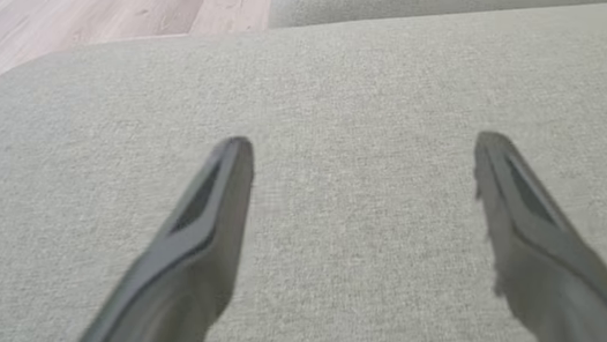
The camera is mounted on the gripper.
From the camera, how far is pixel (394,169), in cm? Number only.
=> 30
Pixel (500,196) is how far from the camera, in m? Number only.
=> 0.09
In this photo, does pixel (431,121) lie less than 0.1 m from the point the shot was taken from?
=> No
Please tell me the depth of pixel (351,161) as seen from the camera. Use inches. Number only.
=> 12
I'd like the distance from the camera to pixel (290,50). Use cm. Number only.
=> 44
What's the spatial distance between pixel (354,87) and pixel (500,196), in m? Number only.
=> 0.29
